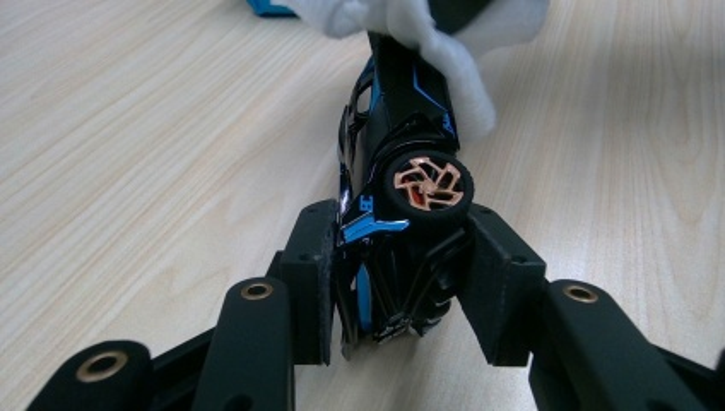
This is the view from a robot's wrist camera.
**The surface at (370, 202) — depth?**
The camera sees the surface at (370, 202) at a depth of 80mm.

**Which is nearest the camera out of the surface at (187, 321) and the surface at (500, 358)?**
Of the two, the surface at (187, 321) and the surface at (500, 358), the one nearest the camera is the surface at (500, 358).

**Please tell me the depth of the surface at (175, 81) as seen from the camera.**
Judging by eye, the surface at (175, 81) is 232mm from the camera.

**Between the surface at (505, 269) and the surface at (626, 98), which is at greater depth?**
For the surface at (505, 269) versus the surface at (626, 98), the deeper object is the surface at (626, 98).

**Please give distance of the surface at (187, 321) from the surface at (341, 367).**
The real-world distance between the surface at (187, 321) and the surface at (341, 367) is approximately 61mm.

**How much distance separates the camera from the surface at (341, 367)?**
Seen from the camera, the surface at (341, 367) lies at a depth of 127mm.

**Roughly how far is the surface at (500, 358) from the surface at (626, 98) in the actual scene?**
The surface at (626, 98) lies at a distance from the surface at (500, 358) of about 200mm.

